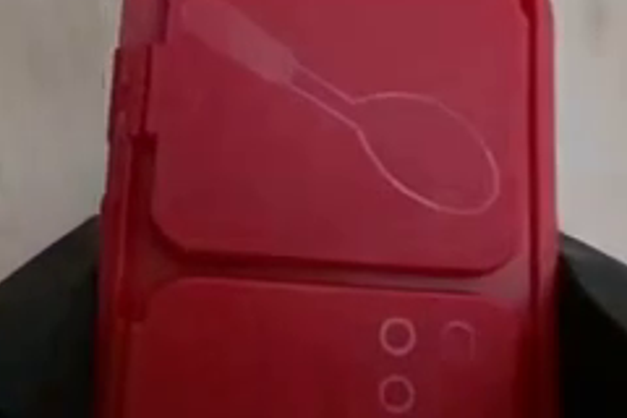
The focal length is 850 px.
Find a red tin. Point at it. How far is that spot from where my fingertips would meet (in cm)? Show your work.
Where the fingertips would meet: pixel (315, 247), depth ≈ 10.9 cm
Red tin: pixel (327, 257), depth ≈ 8.4 cm
Forward = object depth − fingertip depth = 8.4 − 10.9 = -2.5 cm
Right of the fingertips ≈ -0.1 cm
Down from the fingertips ≈ -0.3 cm
Distance = √(forward² + right² + down²) = √((-2.5)² + (-0.1)² + (-0.3)²) = 2.5 cm
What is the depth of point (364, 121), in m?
0.087
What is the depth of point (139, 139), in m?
0.087
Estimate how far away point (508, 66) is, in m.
0.090
